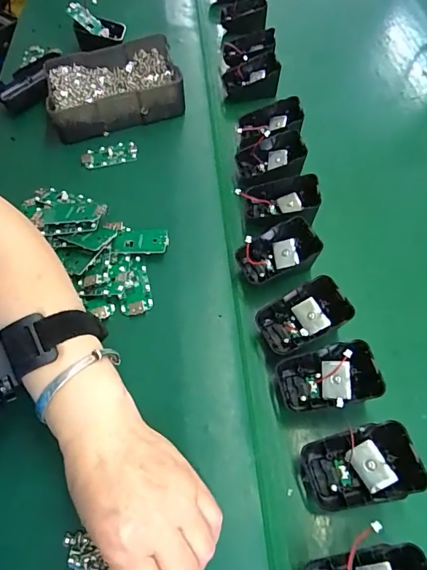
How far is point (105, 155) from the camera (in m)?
0.480
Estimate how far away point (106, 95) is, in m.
0.494
